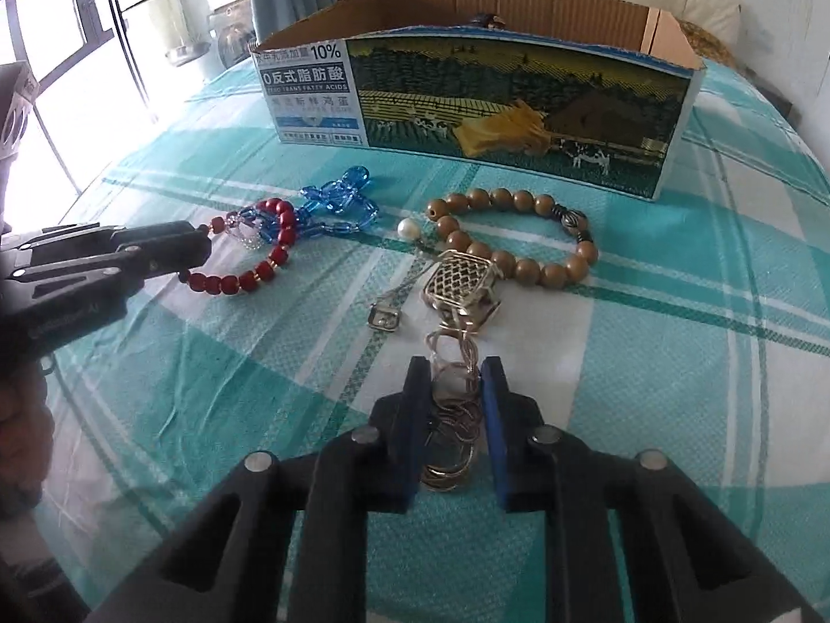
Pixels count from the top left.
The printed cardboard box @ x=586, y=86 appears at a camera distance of 147 mm.
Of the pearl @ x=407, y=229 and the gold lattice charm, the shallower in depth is the gold lattice charm.
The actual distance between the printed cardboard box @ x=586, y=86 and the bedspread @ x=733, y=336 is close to 141 mm.
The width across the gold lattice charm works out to 31 mm.
